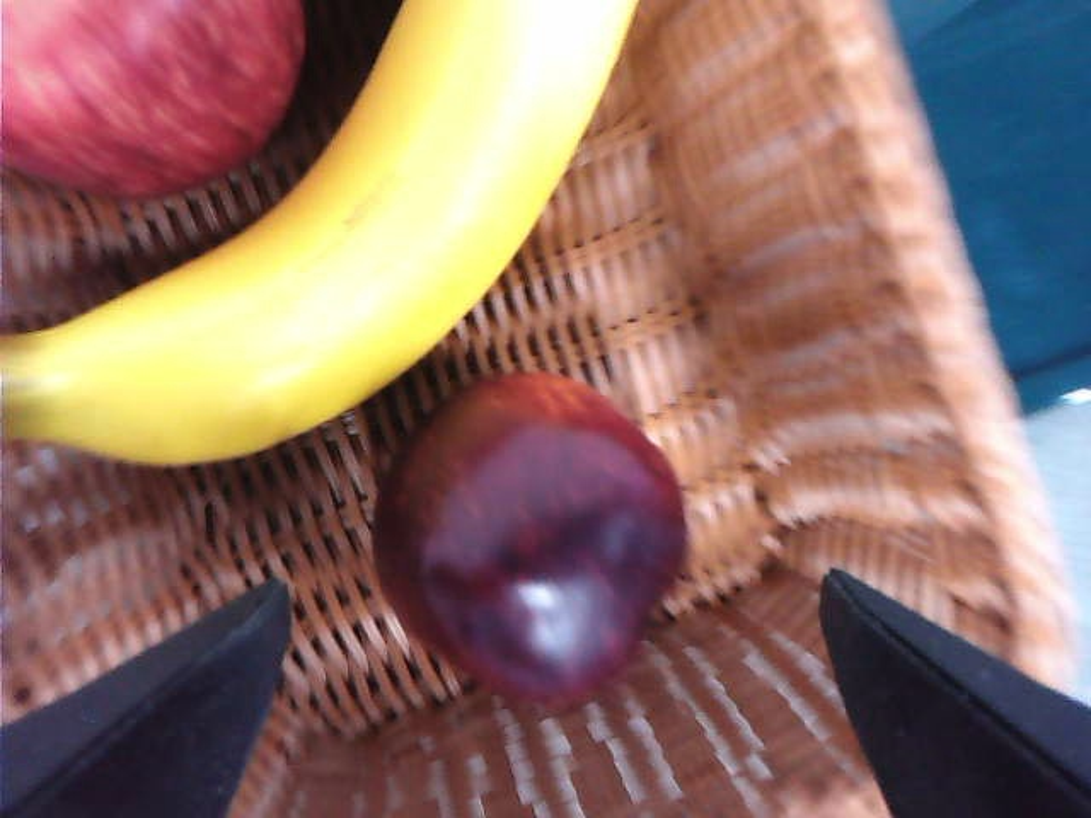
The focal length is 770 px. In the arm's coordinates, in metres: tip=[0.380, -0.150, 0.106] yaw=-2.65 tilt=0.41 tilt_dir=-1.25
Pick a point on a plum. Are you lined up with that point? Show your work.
Plum: at (534, 537)
Where the gripper would land: (560, 586)
Error right in the image: about -0.005 m
Error up in the image: about 0.008 m
Image right, in the arm's axes = (cos(yaw), sin(yaw)) = (cos(-2.65), sin(-2.65)) = (-0.882, -0.472)
Image up, in the arm's axes = (-sin(yaw), cos(yaw)) = (0.472, -0.882)
Move = error right * image right + error up * image up = -0.005 * (-0.882, -0.472) + 0.008 * (0.472, -0.882) = (0.008, -0.005) m
Target = tip + move = (0.380, -0.150) + (0.008, -0.005) = (0.388, -0.155) m
Distance to move = sqrt(0.008^2 + (-0.005)^2) = 0.009 m
Lined up (within 0.02 m)? 0.009 < 0.02, so yes
